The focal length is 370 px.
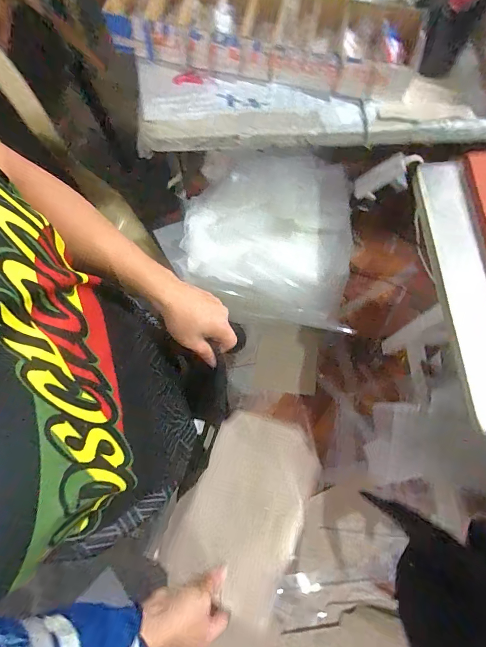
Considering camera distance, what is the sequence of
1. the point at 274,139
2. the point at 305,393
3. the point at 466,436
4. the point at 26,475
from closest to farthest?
the point at 26,475 < the point at 274,139 < the point at 466,436 < the point at 305,393

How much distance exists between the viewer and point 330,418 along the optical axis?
1.289 m

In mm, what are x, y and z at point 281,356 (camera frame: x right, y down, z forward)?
(147, 125, 1394)

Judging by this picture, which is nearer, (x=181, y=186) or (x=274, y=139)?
(x=274, y=139)

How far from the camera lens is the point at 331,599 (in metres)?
1.157

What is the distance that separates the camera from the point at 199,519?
0.569 metres

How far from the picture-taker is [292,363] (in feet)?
4.537

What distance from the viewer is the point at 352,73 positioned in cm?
72.5

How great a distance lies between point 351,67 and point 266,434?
71.3 cm

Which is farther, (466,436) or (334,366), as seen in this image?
(334,366)

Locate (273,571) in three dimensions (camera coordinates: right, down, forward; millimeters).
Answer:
(42, 344, 511)

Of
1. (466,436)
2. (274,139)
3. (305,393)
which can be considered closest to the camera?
(274,139)

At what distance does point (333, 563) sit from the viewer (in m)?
1.198

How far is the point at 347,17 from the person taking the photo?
29.05 inches

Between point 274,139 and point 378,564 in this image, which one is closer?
point 274,139

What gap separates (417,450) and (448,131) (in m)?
0.778

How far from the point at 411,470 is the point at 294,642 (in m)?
0.653

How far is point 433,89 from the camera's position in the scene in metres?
0.797

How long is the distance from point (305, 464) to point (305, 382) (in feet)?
2.613

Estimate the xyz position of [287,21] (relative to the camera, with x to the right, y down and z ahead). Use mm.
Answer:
(96, -654, 800)

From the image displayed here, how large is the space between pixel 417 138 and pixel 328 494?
3.590ft

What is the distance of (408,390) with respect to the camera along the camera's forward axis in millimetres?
1225

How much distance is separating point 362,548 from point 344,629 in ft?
0.743
